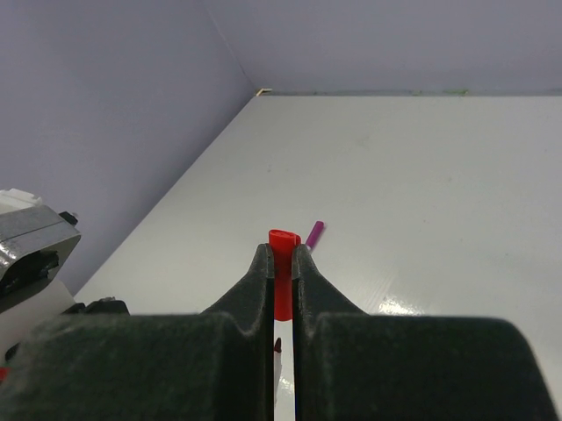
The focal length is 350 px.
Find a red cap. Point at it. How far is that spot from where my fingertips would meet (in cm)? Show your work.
Where the fingertips would meet: pixel (284, 251), depth ≈ 15.0 cm
Red cap: pixel (284, 241), depth ≈ 13.7 cm
Forward = object depth - fingertip depth = 13.7 - 15.0 = -1.3 cm
Right of the fingertips ≈ 0.0 cm
Down from the fingertips ≈ -0.5 cm
Total distance = √(forward² + right² + down²) = √((-1.3)² + 0.0² + (-0.5)²) = 1.4 cm
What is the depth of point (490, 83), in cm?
52.5
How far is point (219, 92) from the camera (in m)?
0.821
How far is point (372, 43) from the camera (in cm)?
59.0
